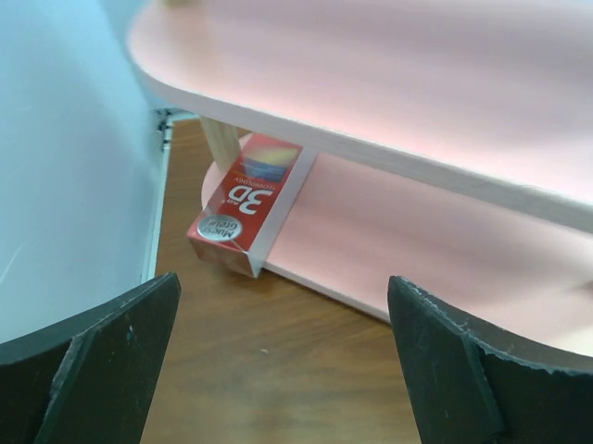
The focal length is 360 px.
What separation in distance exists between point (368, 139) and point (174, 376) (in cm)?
24.8

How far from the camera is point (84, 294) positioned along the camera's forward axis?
11.01 inches

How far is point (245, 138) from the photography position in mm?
358

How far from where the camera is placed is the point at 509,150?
5.83 inches

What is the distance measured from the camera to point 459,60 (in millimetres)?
187

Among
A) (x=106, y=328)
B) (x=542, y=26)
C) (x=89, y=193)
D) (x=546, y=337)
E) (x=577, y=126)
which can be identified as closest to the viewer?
(x=106, y=328)

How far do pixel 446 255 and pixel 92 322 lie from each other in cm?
28.0

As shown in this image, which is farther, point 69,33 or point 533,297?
point 69,33

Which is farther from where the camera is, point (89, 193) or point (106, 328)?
point (89, 193)

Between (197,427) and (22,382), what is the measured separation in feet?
0.789

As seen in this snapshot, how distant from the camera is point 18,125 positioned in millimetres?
237

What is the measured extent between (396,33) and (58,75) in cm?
26.6

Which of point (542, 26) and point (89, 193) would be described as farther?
point (89, 193)

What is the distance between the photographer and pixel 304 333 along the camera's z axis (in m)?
0.307

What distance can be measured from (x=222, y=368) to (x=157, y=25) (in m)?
0.255

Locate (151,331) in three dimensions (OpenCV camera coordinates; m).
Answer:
(-0.051, 0.036, 0.121)

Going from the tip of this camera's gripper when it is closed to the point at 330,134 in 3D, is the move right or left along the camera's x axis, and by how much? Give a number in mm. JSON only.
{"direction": "right", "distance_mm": 21}

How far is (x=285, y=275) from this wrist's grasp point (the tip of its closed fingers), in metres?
0.173

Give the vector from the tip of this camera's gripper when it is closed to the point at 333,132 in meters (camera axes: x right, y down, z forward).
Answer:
(0.022, -0.066, 0.015)

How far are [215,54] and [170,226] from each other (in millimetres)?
222

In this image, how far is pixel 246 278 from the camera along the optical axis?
34.0 cm

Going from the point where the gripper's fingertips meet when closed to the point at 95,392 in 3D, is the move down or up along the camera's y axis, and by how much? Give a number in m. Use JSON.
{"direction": "down", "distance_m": 0.017}

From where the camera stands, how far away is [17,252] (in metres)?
0.219

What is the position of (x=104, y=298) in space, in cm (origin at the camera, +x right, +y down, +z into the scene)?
(-16.8, 6.2, 30.4)

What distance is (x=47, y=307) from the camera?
0.237m

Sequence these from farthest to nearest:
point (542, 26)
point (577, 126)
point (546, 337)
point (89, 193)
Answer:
point (89, 193), point (546, 337), point (542, 26), point (577, 126)

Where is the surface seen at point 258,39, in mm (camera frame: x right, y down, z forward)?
(-25, -109, 210)
